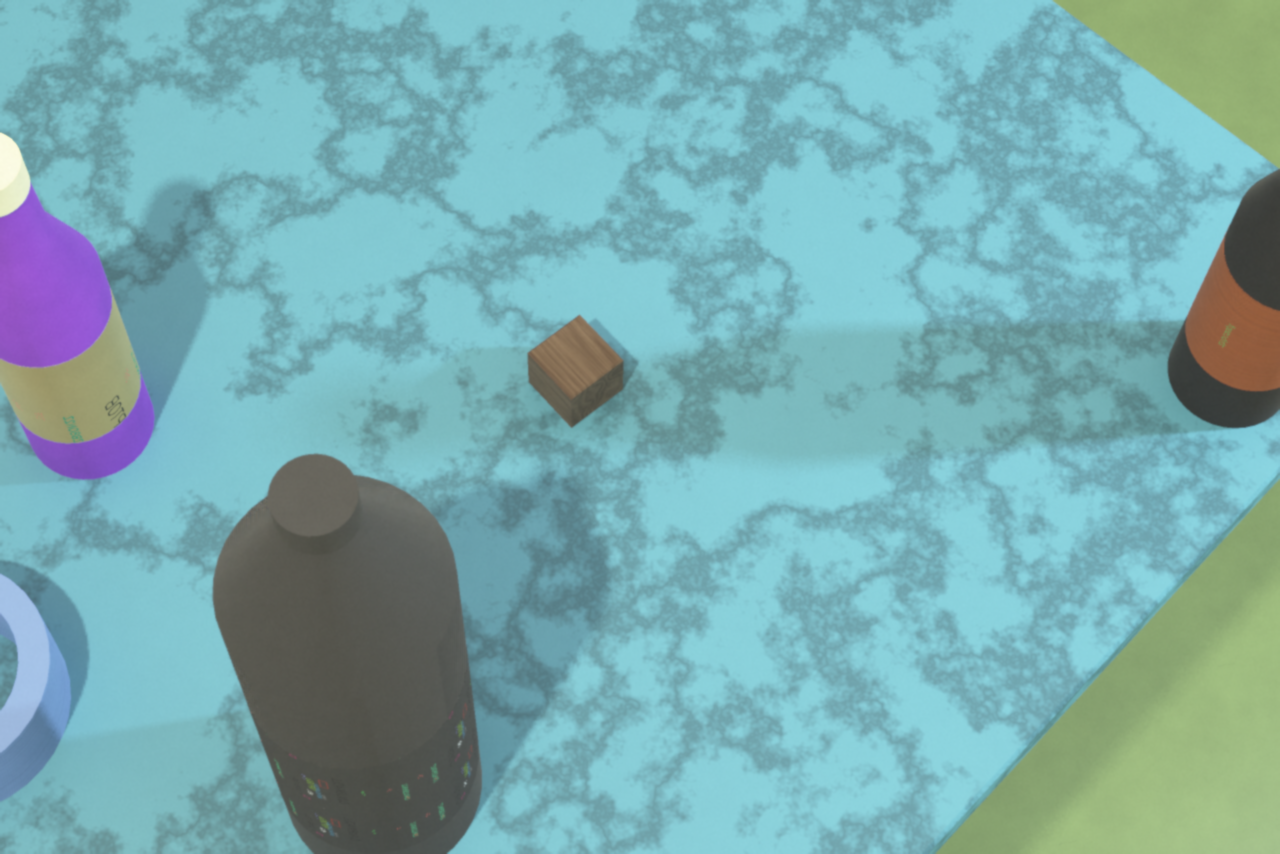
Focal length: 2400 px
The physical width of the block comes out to 0.04 meters.
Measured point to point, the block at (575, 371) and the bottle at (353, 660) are 0.32 meters apart.
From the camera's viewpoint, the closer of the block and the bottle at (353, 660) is the bottle.
